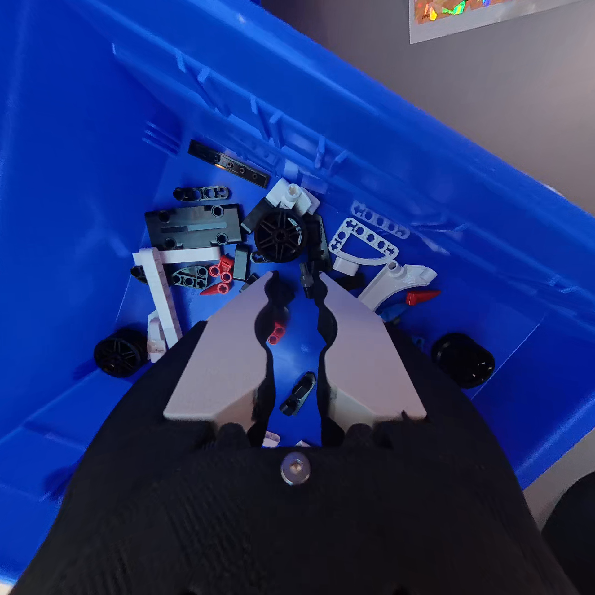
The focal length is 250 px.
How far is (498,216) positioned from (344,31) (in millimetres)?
135

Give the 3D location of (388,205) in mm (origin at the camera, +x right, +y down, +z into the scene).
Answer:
(37, -38, 102)

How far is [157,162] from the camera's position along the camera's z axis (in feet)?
0.462

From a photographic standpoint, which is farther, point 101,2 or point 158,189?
point 158,189

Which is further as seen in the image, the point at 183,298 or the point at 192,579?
the point at 183,298

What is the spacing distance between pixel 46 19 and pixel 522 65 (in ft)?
0.673

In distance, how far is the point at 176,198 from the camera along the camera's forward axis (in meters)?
0.147

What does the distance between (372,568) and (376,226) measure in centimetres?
14.0

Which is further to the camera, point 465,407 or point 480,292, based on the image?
point 480,292

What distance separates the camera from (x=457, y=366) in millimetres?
165

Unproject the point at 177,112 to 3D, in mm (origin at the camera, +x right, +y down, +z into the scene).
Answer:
(-59, -92, 124)

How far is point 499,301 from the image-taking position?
164 mm

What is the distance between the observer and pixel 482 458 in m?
0.056

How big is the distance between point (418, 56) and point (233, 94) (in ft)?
0.397

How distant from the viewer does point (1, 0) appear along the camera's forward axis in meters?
0.064

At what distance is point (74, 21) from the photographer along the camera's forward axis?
0.077 m

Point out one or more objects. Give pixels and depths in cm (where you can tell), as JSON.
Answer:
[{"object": "black spoked wheel", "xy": [279, 236], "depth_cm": 14.5}, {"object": "small dark grey pin", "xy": [306, 283], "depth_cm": 15.8}, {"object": "small red connector", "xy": [276, 333]}]

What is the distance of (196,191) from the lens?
0.150 metres
